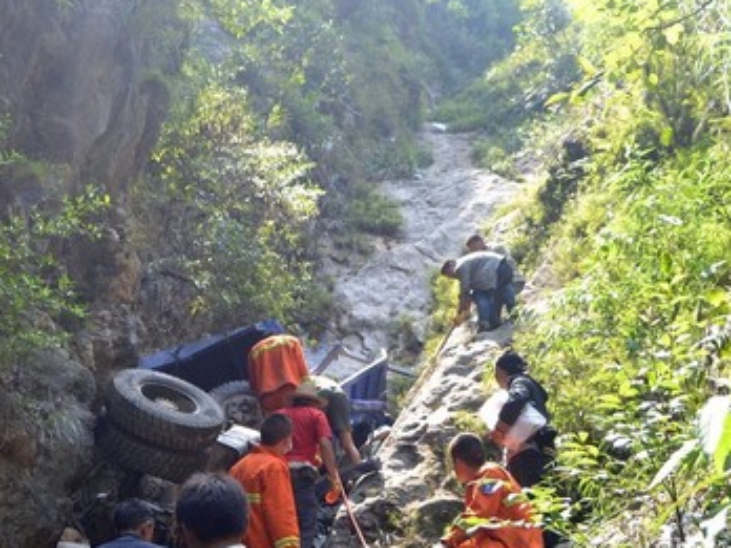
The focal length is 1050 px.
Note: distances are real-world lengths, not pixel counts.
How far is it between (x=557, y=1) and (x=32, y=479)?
851 inches

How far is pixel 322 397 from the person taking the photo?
331 inches

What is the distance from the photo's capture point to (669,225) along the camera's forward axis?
22.7 ft

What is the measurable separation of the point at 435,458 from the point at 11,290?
3.42m

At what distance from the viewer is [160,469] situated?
24.7 feet

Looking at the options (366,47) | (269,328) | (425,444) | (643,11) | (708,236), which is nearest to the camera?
(643,11)

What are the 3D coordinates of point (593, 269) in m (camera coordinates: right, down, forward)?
(1.66, -0.03, 7.70)

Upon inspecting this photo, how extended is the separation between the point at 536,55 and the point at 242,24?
1343 cm

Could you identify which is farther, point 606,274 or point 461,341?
point 461,341

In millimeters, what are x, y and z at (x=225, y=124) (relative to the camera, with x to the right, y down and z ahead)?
(-1891, -2016, 14275)

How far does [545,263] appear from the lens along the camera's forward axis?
37.3 feet

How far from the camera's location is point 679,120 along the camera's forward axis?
965 cm

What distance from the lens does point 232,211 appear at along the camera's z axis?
13847 mm

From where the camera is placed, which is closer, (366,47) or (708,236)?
(708,236)

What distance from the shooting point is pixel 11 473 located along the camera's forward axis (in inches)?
246

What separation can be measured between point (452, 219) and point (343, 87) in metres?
5.47

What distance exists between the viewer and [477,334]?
10576 mm

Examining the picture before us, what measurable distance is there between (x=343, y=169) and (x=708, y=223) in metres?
14.3

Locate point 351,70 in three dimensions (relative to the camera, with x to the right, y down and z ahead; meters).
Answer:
(-0.33, -4.85, 25.17)

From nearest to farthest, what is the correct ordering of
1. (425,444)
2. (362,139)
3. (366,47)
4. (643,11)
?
(643,11) → (425,444) → (362,139) → (366,47)

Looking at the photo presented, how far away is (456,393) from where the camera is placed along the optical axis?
8968mm

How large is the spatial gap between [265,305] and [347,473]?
4224 mm

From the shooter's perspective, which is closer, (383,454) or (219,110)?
(383,454)
